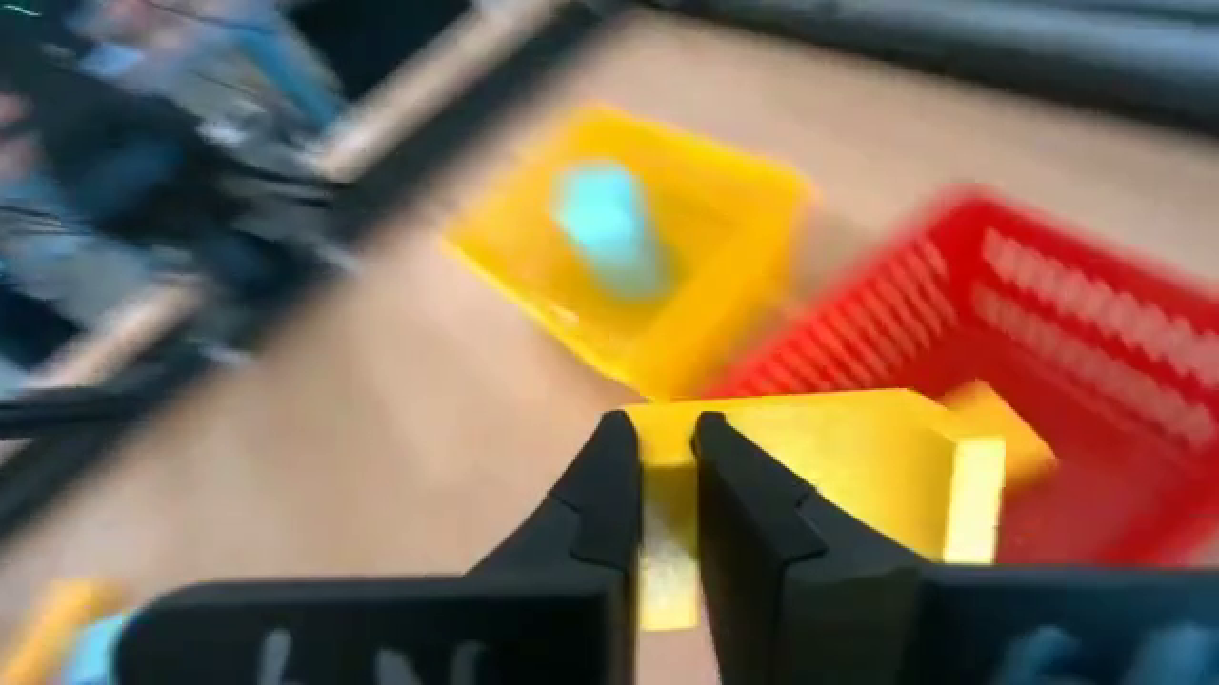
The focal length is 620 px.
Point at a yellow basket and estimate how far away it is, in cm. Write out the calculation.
Pixel: (730, 198)
Edges: (554, 333), (714, 143)
Size in the image = sqrt((714 - 554)**2 + (333 - 143)**2) = 248 px
True size ~ 11.2 cm
Depth = focal length * true size / size in the image = 620 * 11.2 / 248 = 28.0 cm
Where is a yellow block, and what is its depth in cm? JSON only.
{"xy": [879, 446], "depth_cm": 9.1}
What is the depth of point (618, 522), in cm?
6.7
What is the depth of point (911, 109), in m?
0.320
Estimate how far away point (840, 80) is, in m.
0.353
